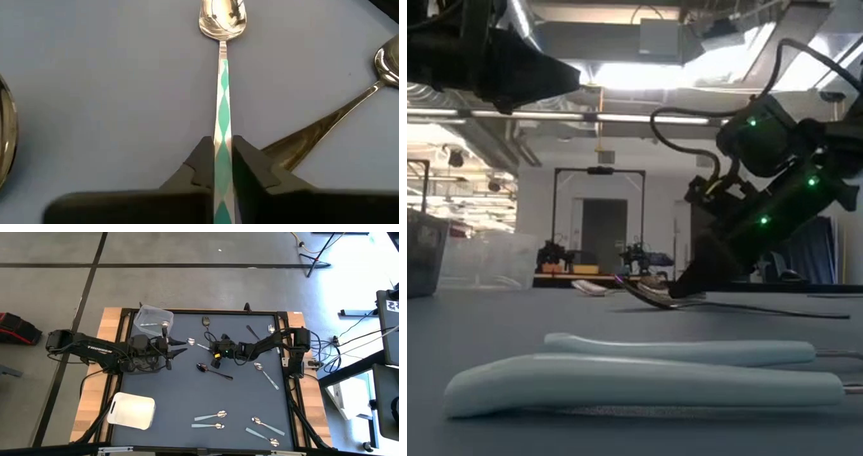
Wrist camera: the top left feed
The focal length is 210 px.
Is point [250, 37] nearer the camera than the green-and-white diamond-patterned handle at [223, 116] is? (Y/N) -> N.
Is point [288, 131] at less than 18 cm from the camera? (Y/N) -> Y.
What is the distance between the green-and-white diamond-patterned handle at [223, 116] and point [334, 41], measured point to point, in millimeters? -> They're about 135 mm apart.
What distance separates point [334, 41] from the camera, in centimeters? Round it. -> It's 18 cm away.
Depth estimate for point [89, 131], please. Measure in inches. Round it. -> 4 in from the camera.
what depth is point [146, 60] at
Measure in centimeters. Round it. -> Roughly 14 cm.
